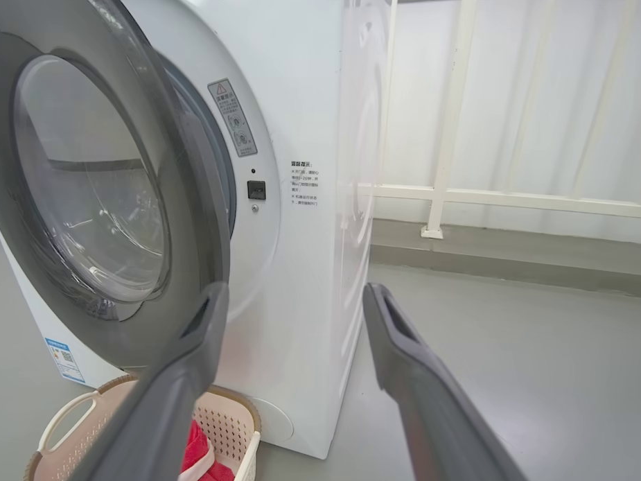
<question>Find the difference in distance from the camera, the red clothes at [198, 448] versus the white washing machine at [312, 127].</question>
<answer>12.8cm.</answer>
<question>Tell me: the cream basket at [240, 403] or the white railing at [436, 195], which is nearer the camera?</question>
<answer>The cream basket.</answer>
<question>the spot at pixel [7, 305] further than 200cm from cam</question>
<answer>No.</answer>
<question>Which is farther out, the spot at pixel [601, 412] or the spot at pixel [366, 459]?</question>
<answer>The spot at pixel [601, 412].</answer>
